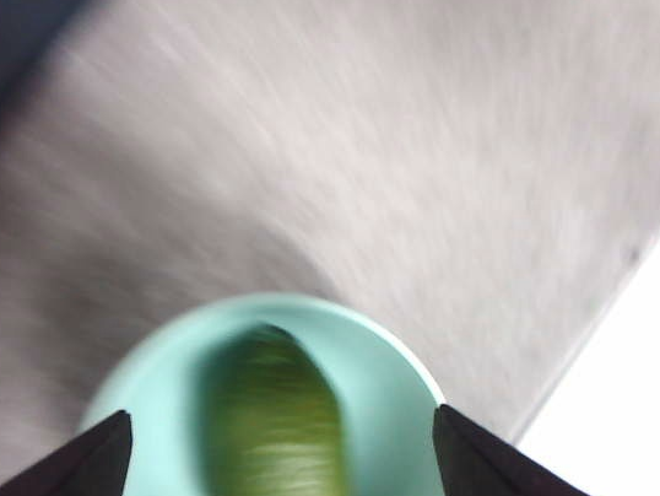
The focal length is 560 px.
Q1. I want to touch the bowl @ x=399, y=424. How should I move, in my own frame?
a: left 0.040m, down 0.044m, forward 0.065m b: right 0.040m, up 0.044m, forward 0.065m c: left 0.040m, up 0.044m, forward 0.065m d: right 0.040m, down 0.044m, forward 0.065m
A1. d

